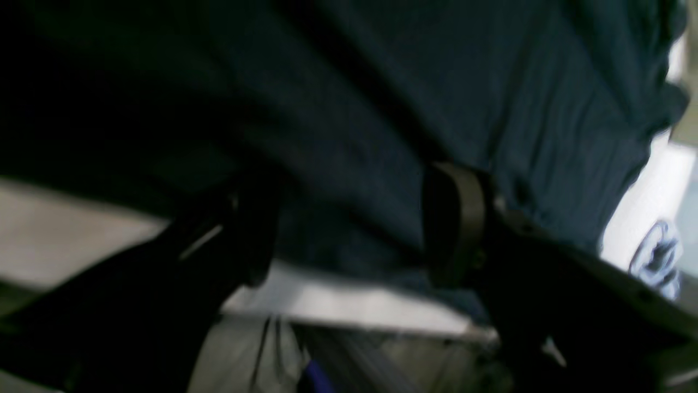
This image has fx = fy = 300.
depth separation pixel (x=163, y=54) to pixel (x=283, y=303) ... 2.5 inches
deeper object, pixel (x=484, y=19) vs pixel (x=157, y=207) ... pixel (x=484, y=19)
pixel (x=157, y=207) ↔ pixel (x=163, y=54) distance ... 2.0 inches
